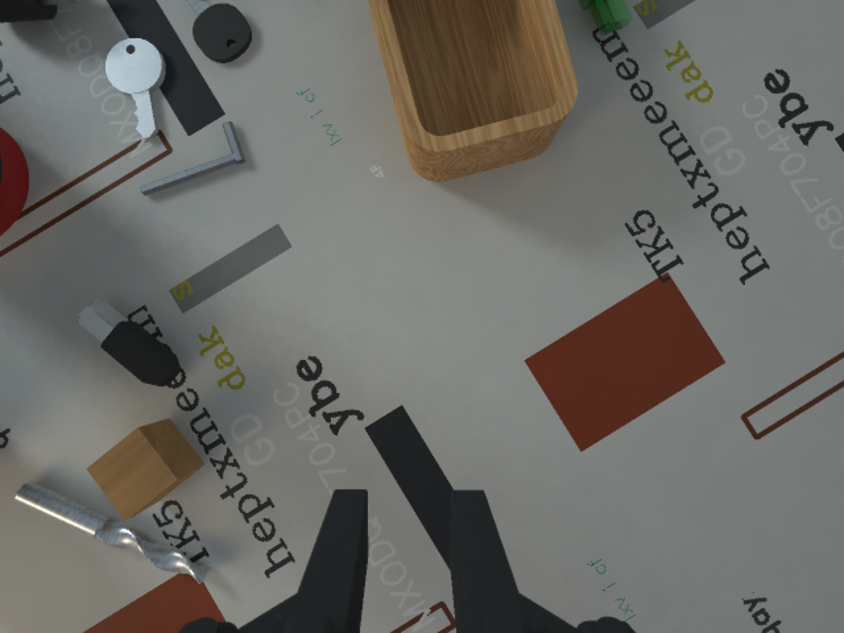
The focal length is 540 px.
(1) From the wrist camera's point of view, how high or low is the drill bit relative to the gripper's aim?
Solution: Down 0.067m.
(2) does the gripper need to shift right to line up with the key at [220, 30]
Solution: No.
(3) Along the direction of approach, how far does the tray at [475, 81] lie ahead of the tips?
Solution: 0.146m.
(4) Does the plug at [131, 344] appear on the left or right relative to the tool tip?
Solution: Left.
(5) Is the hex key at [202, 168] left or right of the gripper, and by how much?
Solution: Left 0.088m.
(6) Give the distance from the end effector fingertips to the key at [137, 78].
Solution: 0.221m.
